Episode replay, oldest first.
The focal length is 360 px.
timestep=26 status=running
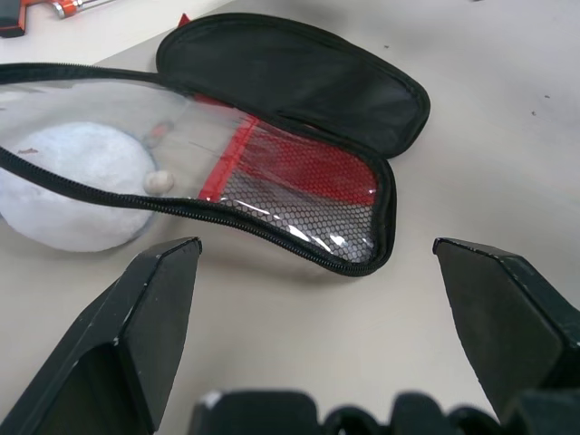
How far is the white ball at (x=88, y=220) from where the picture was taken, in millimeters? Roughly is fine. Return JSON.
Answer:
{"estimate_mm": 199}
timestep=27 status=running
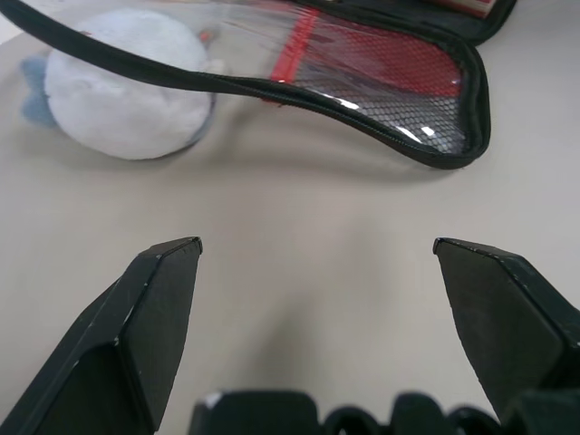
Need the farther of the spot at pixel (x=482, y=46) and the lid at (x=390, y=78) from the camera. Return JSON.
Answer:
{"estimate": "spot at pixel (x=482, y=46)"}
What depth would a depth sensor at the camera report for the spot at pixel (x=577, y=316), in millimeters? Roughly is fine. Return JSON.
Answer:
{"estimate_mm": 62}
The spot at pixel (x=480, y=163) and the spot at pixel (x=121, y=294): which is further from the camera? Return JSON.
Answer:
{"estimate": "spot at pixel (x=480, y=163)"}
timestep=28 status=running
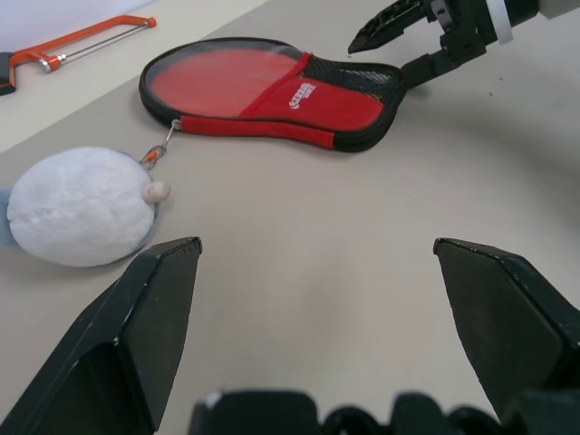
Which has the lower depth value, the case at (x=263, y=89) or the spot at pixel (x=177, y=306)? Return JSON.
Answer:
{"estimate": "spot at pixel (x=177, y=306)"}
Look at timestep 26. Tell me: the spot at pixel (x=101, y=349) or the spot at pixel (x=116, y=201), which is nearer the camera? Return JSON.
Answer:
{"estimate": "spot at pixel (x=101, y=349)"}
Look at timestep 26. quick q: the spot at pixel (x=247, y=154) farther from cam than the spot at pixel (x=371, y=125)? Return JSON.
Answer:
{"estimate": false}
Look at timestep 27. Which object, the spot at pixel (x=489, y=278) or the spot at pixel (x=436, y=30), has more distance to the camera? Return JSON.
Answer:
{"estimate": "spot at pixel (x=436, y=30)"}
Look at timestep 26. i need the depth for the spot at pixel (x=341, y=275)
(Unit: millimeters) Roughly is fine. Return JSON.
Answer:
{"estimate_mm": 220}
